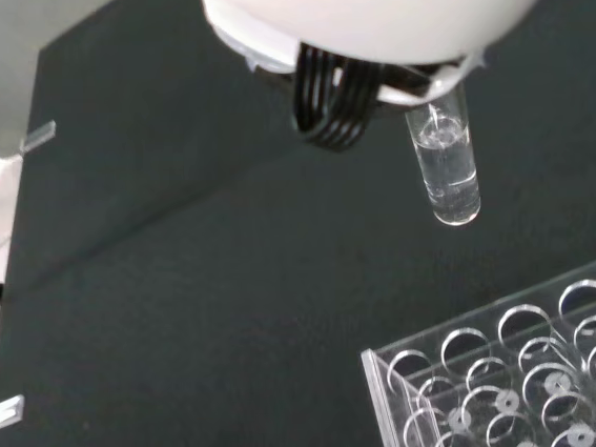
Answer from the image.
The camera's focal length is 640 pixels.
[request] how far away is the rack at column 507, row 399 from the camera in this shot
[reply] 30.4 cm.
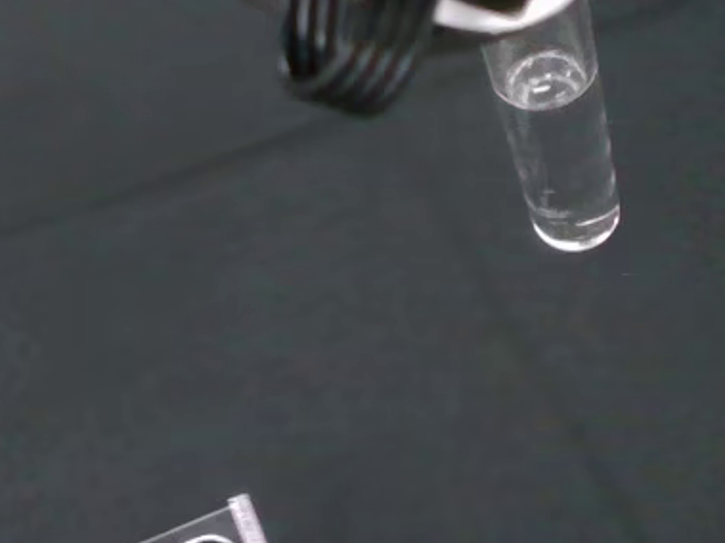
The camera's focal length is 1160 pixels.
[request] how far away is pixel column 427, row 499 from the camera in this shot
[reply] 40.4 cm.
